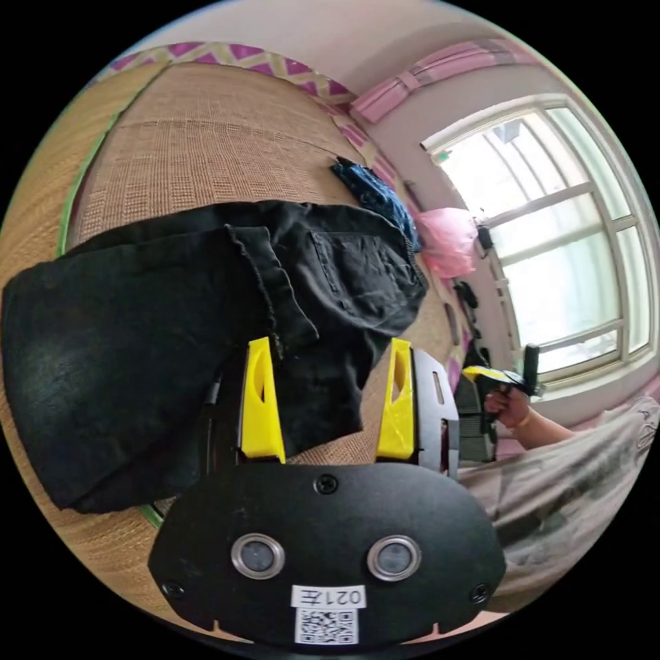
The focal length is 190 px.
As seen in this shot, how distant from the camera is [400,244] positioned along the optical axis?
403 mm

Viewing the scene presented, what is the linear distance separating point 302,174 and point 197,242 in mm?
321

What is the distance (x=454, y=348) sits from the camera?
0.71 m

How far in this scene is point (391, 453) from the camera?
60mm

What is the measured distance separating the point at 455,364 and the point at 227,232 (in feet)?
2.75

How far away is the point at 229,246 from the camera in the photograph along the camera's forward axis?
18.5 centimetres

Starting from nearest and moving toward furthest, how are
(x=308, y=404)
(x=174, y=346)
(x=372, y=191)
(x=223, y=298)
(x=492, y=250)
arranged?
1. (x=174, y=346)
2. (x=223, y=298)
3. (x=308, y=404)
4. (x=372, y=191)
5. (x=492, y=250)

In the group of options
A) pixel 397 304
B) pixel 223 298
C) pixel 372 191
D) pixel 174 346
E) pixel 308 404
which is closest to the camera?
pixel 174 346

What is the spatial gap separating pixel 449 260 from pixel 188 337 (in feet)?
3.12

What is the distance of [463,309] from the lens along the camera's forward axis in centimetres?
101.0

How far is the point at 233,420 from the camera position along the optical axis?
6.9 cm

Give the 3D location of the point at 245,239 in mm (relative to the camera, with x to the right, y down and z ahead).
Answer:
(-99, -111, 191)

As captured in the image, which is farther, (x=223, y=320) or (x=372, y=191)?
(x=372, y=191)

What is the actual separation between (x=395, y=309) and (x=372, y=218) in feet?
0.64

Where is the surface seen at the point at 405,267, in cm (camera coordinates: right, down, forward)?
(16.4, -15.4, 39.9)

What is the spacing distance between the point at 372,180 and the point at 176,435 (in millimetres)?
703

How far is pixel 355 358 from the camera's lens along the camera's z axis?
25.3 cm

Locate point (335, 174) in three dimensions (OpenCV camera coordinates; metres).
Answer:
(0.009, -0.460, 0.435)

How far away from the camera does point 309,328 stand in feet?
0.66

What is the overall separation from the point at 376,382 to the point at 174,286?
32.5cm

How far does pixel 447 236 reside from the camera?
0.71 metres

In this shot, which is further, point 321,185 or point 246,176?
point 321,185

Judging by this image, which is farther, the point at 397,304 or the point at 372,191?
the point at 372,191
